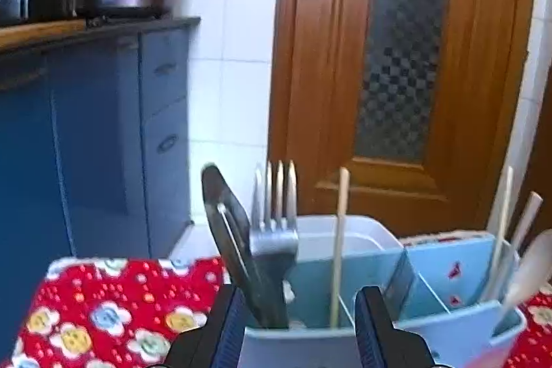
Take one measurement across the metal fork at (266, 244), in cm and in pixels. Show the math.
Actual size ~ 2.6 cm
Edge pixels: (249, 244), (298, 244)
Size in the image = 298 - 249 = 49 px
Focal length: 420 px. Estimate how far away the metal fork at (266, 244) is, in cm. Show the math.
Distance = focal length * actual size / size in the image = 420 * 2.6 / 49 = 22.3 cm
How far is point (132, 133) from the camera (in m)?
0.988
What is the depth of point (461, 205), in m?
1.499
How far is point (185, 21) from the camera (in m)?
1.179
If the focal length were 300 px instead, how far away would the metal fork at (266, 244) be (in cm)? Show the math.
Distance = focal length * actual size / size in the image = 300 * 2.6 / 49 = 15.9 cm
